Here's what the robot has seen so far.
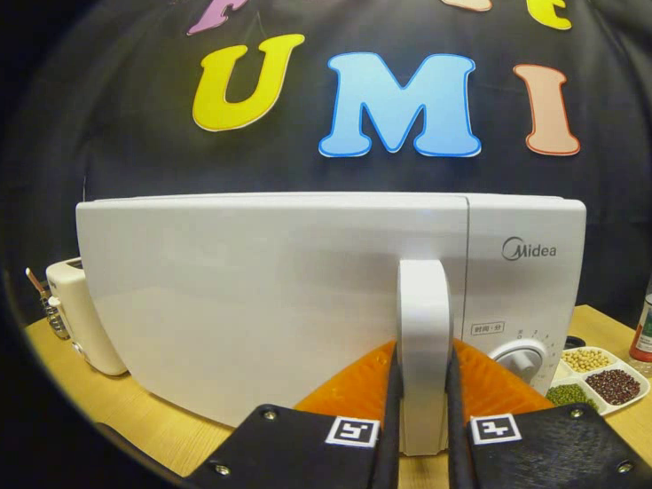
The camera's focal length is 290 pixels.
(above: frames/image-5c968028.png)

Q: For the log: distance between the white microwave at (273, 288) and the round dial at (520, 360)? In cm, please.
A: About 13.4 cm
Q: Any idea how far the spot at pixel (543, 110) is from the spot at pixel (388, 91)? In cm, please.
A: About 37.2 cm
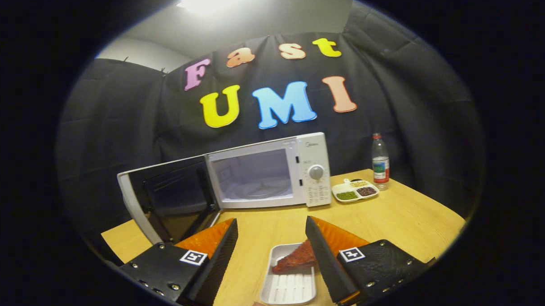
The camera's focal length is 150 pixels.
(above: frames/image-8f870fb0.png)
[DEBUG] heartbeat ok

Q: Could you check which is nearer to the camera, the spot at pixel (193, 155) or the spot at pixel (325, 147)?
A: The spot at pixel (325, 147)
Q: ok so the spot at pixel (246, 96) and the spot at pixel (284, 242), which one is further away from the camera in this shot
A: The spot at pixel (246, 96)
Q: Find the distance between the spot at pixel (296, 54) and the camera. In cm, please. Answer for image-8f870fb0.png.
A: About 82.5 cm
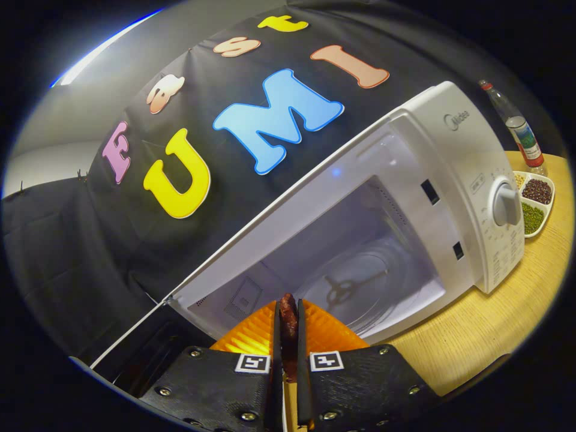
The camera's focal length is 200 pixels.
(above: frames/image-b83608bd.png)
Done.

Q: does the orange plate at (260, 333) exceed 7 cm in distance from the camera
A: Yep
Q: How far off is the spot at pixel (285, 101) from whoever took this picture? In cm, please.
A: About 51.1 cm
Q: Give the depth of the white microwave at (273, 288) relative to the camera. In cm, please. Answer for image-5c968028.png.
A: About 14.4 cm
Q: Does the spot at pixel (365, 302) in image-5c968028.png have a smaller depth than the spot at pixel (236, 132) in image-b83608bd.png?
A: Yep
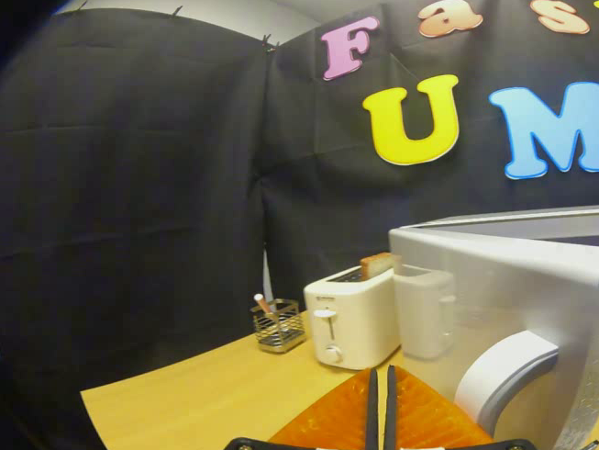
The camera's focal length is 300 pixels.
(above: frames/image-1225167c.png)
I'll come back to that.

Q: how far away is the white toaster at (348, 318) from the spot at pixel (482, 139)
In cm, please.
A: About 62.7 cm
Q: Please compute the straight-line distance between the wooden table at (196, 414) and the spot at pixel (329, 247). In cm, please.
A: About 70.0 cm
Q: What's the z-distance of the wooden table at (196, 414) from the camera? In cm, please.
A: About 34.7 cm
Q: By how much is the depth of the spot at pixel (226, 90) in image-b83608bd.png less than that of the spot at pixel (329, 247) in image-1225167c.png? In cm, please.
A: 41.5 cm
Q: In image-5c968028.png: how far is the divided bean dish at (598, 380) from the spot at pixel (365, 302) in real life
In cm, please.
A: About 29.8 cm
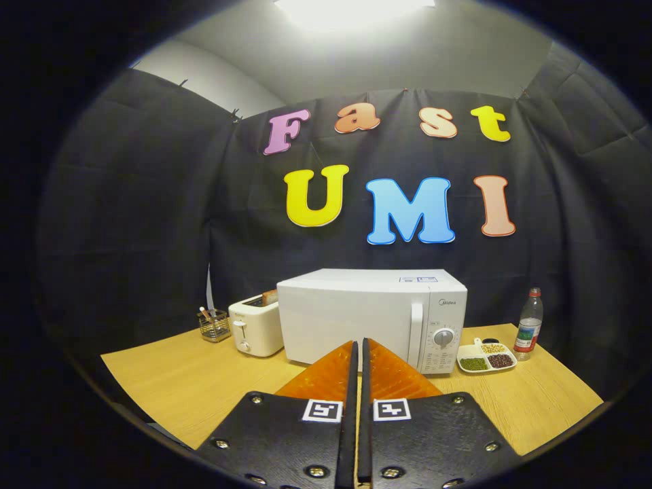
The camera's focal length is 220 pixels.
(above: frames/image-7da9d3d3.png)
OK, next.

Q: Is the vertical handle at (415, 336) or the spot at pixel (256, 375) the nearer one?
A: The vertical handle at (415, 336)
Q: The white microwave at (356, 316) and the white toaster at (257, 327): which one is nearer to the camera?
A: The white microwave
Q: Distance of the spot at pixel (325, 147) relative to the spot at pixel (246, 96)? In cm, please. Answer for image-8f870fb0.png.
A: About 71.3 cm
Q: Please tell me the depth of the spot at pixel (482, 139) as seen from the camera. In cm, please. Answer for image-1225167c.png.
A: About 65.3 cm
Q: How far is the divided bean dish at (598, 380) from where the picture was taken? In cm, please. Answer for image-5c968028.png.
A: About 17.5 cm
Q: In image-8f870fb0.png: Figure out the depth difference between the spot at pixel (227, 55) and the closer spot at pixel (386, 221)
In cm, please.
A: About 69.3 cm
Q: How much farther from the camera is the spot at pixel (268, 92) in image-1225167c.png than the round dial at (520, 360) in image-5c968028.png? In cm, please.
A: 104.0 cm
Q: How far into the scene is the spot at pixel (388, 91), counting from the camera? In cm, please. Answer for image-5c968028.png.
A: About 53.9 cm
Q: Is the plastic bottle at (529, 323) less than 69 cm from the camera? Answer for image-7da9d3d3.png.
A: Yep
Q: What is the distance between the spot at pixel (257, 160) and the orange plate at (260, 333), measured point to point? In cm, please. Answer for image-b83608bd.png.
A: About 54.3 cm
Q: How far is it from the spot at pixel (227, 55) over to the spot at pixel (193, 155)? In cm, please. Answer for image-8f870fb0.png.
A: About 96.2 cm
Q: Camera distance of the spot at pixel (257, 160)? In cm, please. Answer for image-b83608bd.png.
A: About 55.8 cm
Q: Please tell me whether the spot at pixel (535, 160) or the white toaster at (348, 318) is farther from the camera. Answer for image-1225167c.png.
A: The spot at pixel (535, 160)
